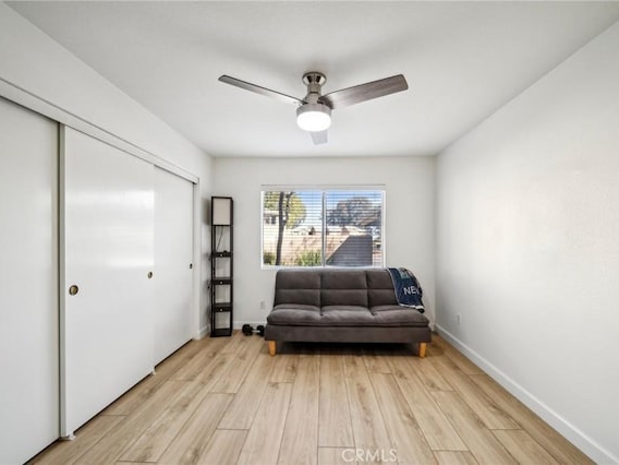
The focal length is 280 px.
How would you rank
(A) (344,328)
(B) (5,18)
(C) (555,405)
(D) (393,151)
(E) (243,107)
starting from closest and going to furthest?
1. (B) (5,18)
2. (C) (555,405)
3. (E) (243,107)
4. (A) (344,328)
5. (D) (393,151)

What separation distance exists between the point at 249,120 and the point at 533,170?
248cm

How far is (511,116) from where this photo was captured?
7.59 feet

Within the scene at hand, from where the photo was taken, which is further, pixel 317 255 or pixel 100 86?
pixel 317 255

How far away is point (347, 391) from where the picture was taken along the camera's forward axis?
2359 mm

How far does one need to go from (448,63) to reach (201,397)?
307cm

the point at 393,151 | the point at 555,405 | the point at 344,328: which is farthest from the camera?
the point at 393,151

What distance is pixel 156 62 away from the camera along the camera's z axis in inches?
76.2

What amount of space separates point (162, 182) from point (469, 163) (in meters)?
3.28

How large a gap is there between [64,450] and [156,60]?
2.49 metres

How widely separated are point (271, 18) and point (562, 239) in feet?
7.31

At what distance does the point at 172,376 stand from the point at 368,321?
1991 millimetres

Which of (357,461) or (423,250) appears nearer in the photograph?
(357,461)

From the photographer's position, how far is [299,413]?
6.77 ft

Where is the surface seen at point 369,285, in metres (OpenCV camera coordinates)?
(0.82, 0.70, 3.73)

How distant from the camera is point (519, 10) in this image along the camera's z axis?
4.60ft

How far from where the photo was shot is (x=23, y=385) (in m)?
1.64

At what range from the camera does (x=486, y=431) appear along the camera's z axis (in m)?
1.82

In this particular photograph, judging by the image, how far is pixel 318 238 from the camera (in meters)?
4.15

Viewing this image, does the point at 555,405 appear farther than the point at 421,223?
No

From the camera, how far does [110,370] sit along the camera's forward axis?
221 cm

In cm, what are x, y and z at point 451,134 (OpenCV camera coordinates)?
(162, -110, 313)

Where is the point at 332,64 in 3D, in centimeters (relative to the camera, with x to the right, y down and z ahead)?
(16, -111, 188)
